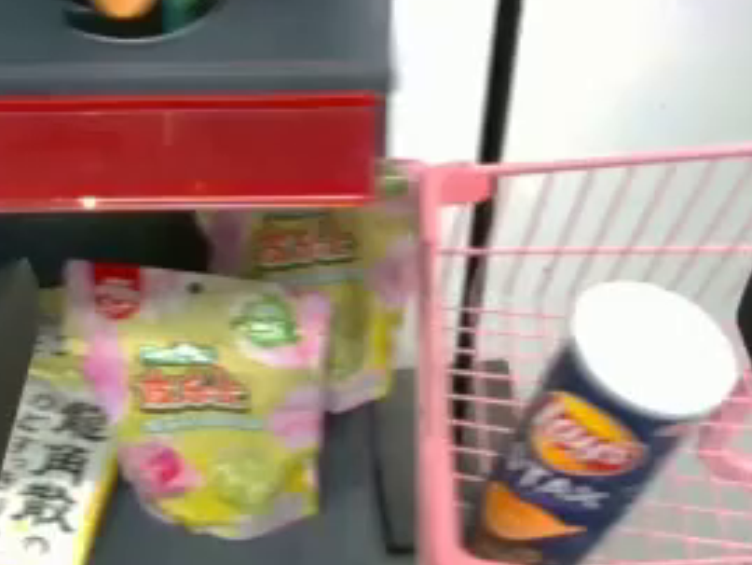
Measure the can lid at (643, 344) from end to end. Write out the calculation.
Actual size ≈ 7.0 cm
Endpoints: (575, 310), (730, 388)
Size in pixels = √((730 − 575)² + (388 − 310)²) = 174 px
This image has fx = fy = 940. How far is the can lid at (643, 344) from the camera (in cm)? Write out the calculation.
Depth = focal length × actual size / size in pixels = 940 × 7.0 / 174 = 37.8 cm
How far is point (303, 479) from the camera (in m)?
0.66
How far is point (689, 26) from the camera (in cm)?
213.6
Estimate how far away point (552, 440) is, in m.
0.43
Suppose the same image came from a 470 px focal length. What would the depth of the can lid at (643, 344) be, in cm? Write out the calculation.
Depth = focal length × actual size / size in pixels = 470 × 7.0 / 174 = 18.9 cm
